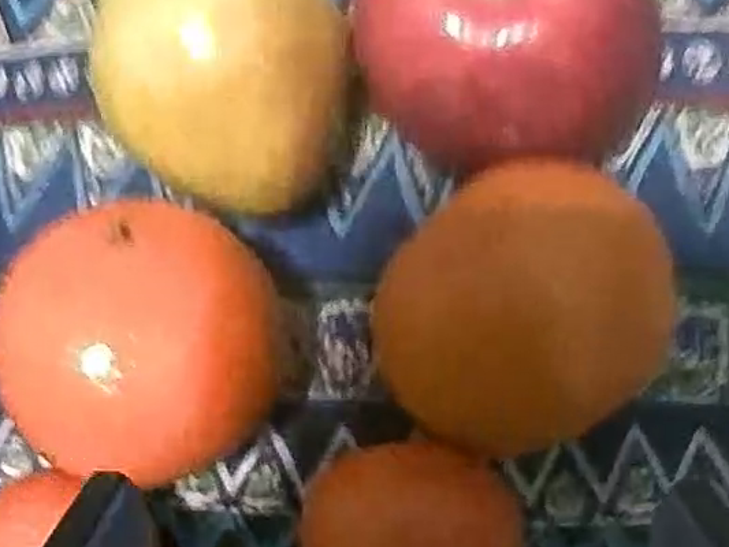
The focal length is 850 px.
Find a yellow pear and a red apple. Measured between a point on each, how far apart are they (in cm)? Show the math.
Yellow pear: pixel (222, 43), depth ≈ 17.9 cm
Red apple: pixel (502, 23), depth ≈ 17.0 cm
Gap across the image ≈ 6.1 cm
Depth gap = 17.9 - 17.0 = 0.9 cm
Straight-line distance = √(gap across the image² + depth gap²) = √(6.1² + 0.9²) = 6.2 cm
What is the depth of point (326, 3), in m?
0.197
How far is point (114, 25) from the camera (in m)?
0.186
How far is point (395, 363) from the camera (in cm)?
16.6
